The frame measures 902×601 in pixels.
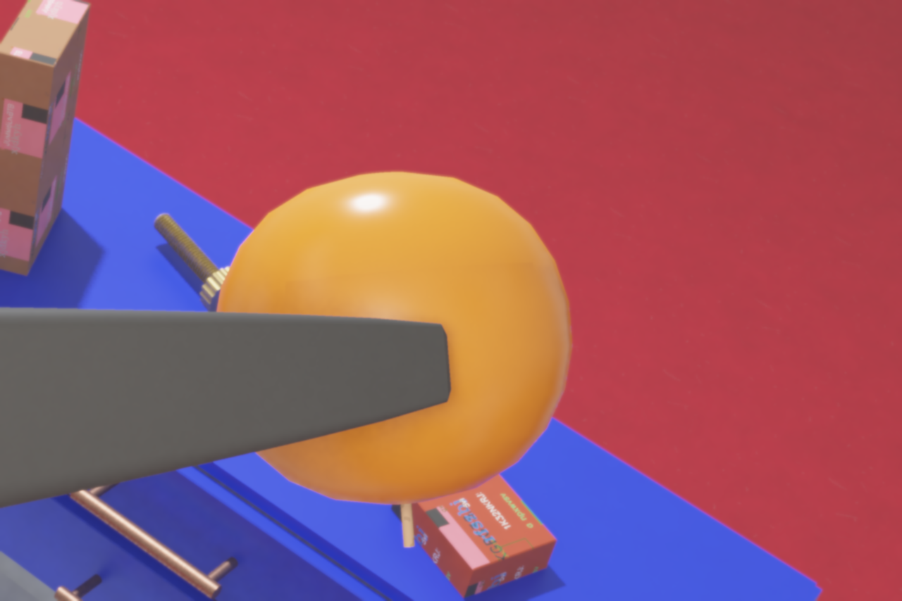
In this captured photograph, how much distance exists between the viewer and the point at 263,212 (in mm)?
2389

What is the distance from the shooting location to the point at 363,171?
8.273ft

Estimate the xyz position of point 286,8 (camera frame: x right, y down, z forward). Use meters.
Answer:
(-0.252, -0.448, 2.822)

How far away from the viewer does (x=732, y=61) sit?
304.0 centimetres

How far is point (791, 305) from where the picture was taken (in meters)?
2.51

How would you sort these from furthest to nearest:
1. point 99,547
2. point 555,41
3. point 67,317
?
point 555,41 > point 99,547 > point 67,317

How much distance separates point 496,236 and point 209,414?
8.4 centimetres

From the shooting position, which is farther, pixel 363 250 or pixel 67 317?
pixel 363 250

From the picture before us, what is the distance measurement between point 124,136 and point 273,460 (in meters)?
2.10

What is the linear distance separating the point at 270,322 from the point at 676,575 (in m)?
0.96

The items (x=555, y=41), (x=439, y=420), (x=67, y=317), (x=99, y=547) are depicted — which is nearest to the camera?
(x=67, y=317)

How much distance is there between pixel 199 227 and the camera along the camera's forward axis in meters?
1.45

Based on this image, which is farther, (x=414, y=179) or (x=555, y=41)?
(x=555, y=41)

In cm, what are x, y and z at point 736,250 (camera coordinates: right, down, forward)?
(40.2, -7.0, 259.0)

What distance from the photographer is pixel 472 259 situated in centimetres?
38.3

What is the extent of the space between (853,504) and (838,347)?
1.033 ft

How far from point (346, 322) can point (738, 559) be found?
981mm

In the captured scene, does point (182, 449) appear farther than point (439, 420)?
No

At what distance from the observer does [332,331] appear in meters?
0.35

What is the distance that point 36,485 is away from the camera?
1.034 feet

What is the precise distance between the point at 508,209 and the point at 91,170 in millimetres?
1109

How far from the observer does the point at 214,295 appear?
52.76 inches

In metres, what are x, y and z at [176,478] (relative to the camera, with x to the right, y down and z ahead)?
(-0.187, 0.121, 1.251)
